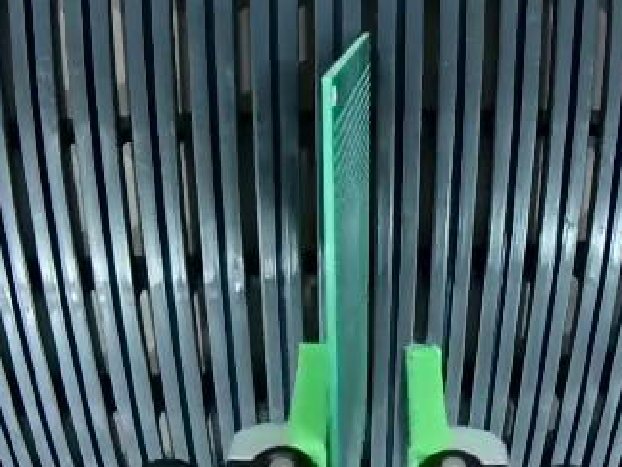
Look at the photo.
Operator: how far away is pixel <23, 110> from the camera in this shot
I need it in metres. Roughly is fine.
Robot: 0.17 m
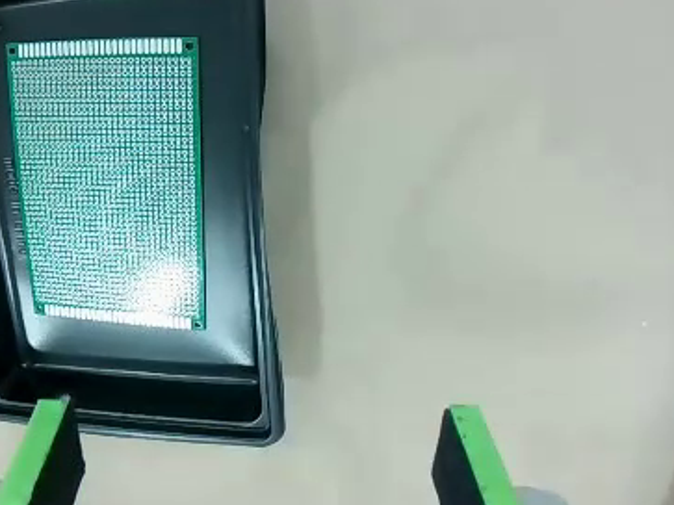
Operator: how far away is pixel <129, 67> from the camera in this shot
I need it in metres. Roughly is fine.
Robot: 0.23 m
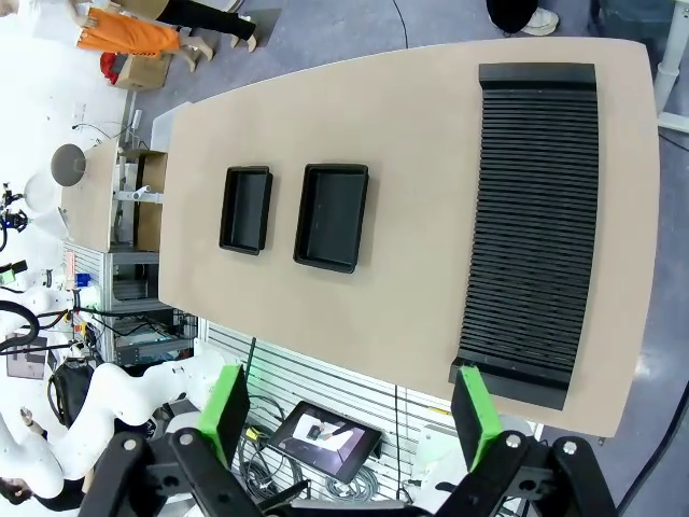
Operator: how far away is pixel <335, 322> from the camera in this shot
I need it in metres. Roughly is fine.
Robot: 0.72 m
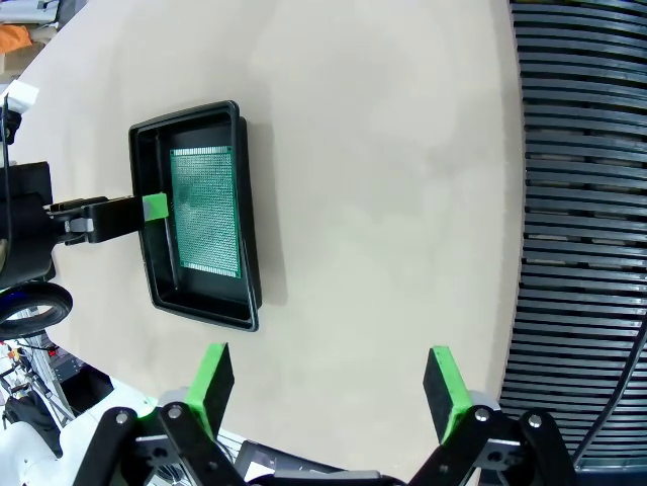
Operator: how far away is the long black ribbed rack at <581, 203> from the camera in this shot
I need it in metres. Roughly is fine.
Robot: 0.17 m
